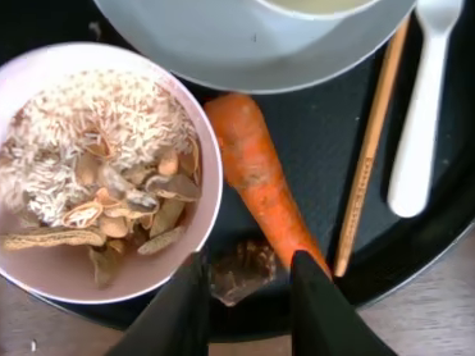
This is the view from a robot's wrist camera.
To reach the grey plate at (150,17) from the image centre, should the gripper move towards or away from the image's left edge? Format: JSON
Answer: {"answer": "towards"}
After turning the image a quarter turn counterclockwise, would the fork at (425,87) sit below or above the orange carrot at (265,179)? Format: JSON
Answer: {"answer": "above"}
Sweeping across the picture rightward, which of the fork at (425,87) or the orange carrot at (265,179) gets touched first? Format: JSON
Answer: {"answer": "the orange carrot"}
